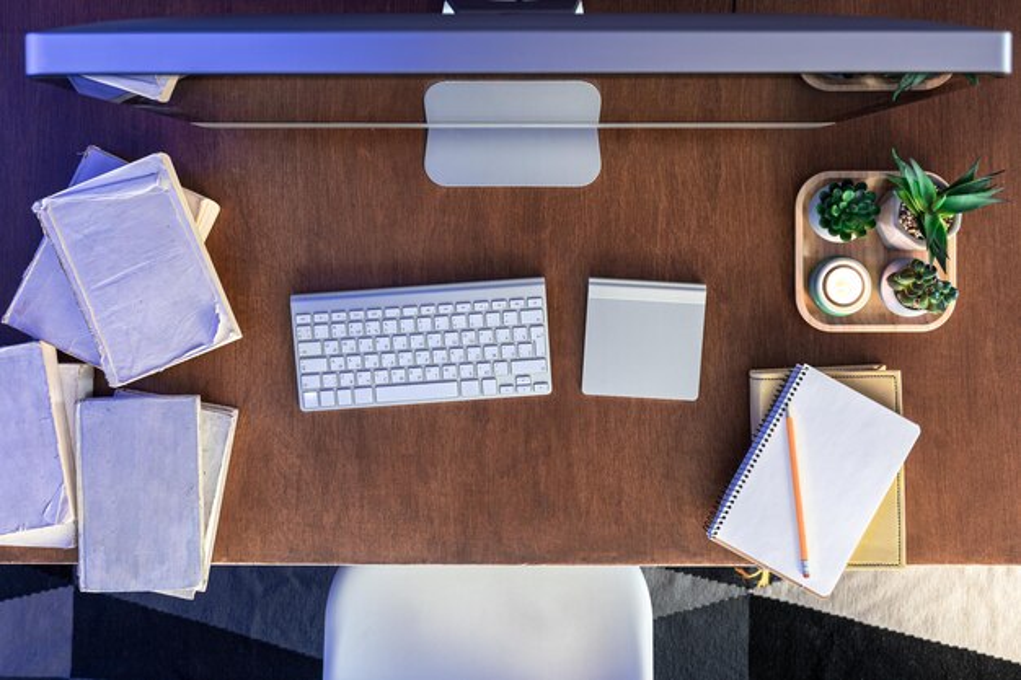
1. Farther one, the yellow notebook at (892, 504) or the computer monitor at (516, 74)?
The yellow notebook
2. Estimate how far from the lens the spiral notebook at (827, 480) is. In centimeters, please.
120 cm
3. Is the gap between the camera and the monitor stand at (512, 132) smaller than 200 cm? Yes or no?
Yes
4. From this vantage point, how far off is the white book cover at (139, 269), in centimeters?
120 cm
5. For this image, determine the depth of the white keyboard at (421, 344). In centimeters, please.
125 cm
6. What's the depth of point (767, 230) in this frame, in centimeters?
126 cm
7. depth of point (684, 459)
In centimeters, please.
125 cm
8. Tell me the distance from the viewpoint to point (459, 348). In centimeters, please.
125 cm
